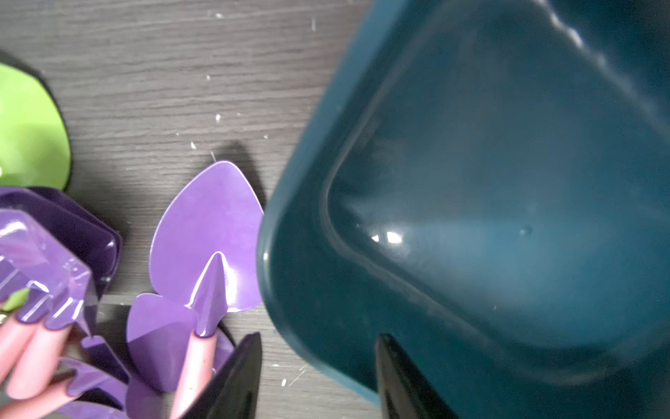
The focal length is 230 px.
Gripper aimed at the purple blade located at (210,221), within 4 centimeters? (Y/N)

N

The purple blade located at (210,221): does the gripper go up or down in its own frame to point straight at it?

up

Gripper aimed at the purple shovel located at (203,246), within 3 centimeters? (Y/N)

N

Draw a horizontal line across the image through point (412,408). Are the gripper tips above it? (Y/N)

Y

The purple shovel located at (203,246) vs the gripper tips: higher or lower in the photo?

higher

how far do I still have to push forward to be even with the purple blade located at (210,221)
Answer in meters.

0.06 meters

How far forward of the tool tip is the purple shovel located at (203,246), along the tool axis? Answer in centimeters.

6 centimeters

